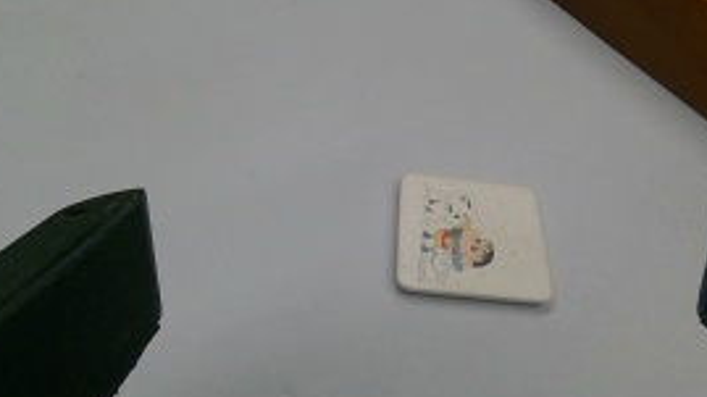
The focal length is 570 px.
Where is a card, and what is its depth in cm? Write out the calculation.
Location: (471, 253)
Opposite edges: (401, 232), (542, 245)
Size in pixels = √((542 - 401)² + (245 - 232)²) = 142 px
Physical size ≈ 5.5 cm
Distance = focal length · physical size / size in pixels = 570 · 5.5 / 142 = 22.1 cm
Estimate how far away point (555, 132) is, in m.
0.27
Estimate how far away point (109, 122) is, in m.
0.24
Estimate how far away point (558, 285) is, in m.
0.21
